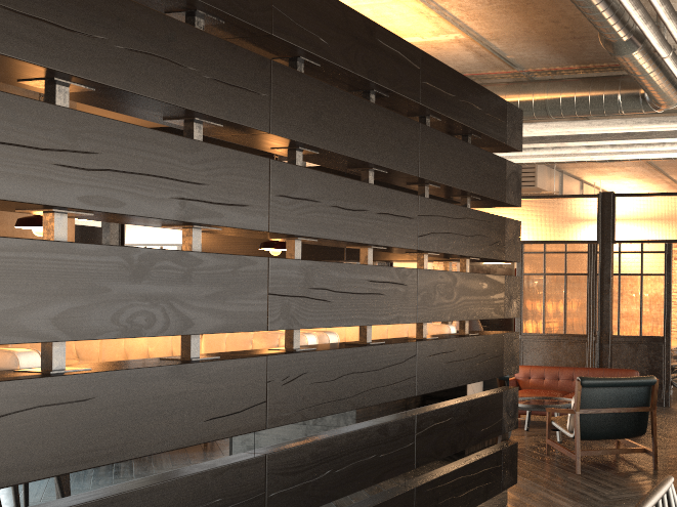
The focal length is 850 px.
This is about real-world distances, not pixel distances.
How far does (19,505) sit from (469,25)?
3.70m

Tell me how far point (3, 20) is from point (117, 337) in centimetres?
94

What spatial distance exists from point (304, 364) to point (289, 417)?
232mm

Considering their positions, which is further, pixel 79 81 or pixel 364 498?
pixel 364 498

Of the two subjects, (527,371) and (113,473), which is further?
(527,371)

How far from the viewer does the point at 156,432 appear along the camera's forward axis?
3077 mm

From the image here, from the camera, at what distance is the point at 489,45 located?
5.63 metres

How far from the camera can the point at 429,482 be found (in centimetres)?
468

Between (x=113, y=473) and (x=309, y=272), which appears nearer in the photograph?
(x=113, y=473)

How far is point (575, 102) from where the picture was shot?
5885mm

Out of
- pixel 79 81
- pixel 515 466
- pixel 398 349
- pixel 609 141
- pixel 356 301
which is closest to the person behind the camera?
pixel 79 81

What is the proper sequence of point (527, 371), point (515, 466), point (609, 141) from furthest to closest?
point (527, 371) → point (609, 141) → point (515, 466)

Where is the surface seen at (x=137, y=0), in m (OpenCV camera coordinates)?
(-0.65, -0.87, 3.35)

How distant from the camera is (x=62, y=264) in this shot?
2.80 metres

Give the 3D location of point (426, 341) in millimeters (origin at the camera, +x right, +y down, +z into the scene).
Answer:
(466, 473, 4668)

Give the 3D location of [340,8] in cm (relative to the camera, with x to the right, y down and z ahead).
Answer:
(2, -108, 402)

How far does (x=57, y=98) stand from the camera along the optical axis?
297cm

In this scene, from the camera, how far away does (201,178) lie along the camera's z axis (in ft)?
10.7

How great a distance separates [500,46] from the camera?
567 centimetres

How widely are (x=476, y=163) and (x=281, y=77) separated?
74.5 inches

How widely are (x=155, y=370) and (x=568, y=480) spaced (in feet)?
14.0

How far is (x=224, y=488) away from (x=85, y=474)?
571 millimetres

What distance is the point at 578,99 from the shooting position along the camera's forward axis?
19.2 feet
